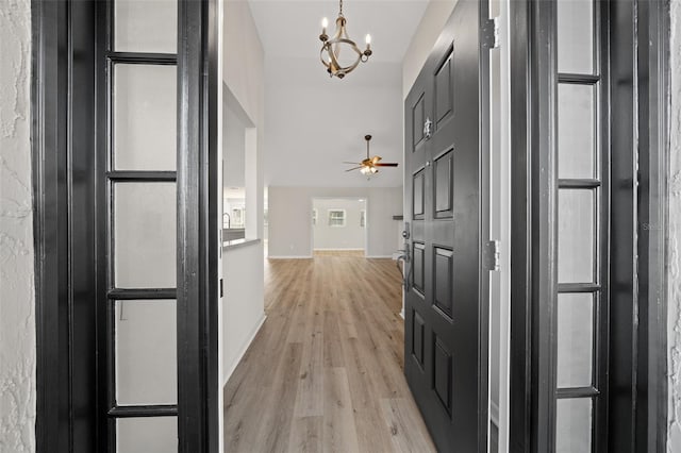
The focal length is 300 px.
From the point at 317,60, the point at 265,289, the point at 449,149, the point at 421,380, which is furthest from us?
the point at 265,289

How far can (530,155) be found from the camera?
0.88 m

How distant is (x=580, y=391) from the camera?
895 millimetres

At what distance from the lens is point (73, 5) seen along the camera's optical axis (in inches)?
32.3

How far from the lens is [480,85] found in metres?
1.07

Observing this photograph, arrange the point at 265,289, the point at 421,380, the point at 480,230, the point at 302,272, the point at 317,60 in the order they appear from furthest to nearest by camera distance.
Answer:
1. the point at 302,272
2. the point at 265,289
3. the point at 317,60
4. the point at 421,380
5. the point at 480,230

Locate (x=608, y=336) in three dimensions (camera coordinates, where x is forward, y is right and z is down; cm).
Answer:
(88, 78, 32)

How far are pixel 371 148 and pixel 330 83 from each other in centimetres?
242

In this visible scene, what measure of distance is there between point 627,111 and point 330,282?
213 inches

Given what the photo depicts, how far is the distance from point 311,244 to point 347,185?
2244mm

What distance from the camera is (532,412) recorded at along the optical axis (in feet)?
2.84

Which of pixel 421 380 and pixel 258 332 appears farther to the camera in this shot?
pixel 258 332

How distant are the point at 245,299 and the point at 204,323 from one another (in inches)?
74.6

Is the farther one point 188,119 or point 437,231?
point 437,231

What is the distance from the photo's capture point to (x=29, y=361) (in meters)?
0.76

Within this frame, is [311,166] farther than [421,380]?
Yes

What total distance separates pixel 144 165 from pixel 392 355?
2.34 metres

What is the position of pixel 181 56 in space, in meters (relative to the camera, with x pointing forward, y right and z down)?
(0.88, -0.47, -0.50)

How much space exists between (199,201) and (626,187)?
47.5 inches

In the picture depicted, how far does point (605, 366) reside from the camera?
0.88m

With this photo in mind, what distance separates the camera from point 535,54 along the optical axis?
0.87 m

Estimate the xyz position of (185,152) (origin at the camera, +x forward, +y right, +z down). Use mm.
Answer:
(884, -454, -217)

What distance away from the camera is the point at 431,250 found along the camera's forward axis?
1.54 m
